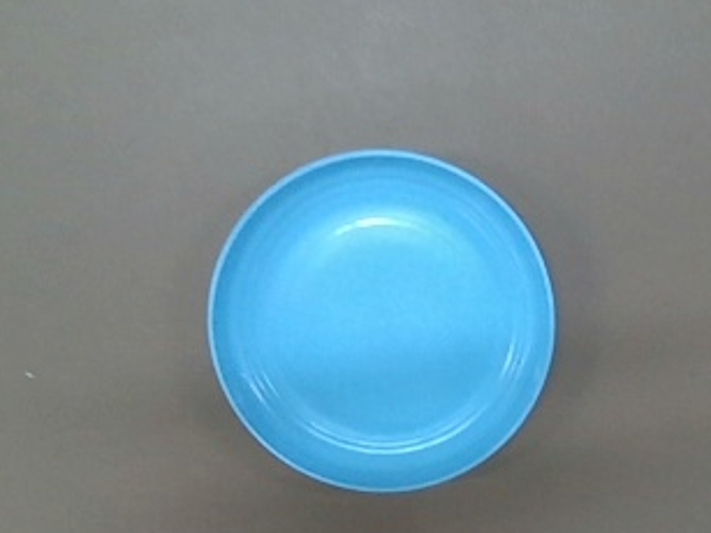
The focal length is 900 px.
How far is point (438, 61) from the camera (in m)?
0.504
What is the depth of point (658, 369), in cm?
54.1
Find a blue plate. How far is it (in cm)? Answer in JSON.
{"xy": [383, 307], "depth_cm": 52.4}
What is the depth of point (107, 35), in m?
0.500
